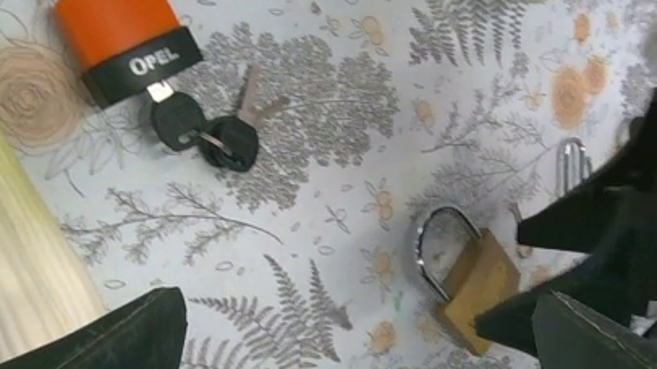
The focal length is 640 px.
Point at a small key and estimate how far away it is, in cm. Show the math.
Location: (178, 118)
Edges: (152, 127), (195, 101)
Apparent size = √((195 − 152)² + (127 − 101)²) = 50 px
True size ≈ 2.1 cm
Depth = focal length × true size / apparent size = 640 × 2.1 / 50 = 26.9 cm
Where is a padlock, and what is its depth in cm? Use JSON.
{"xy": [481, 279], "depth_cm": 39.9}
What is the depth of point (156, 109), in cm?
25.8
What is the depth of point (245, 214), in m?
0.306
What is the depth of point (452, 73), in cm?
39.1
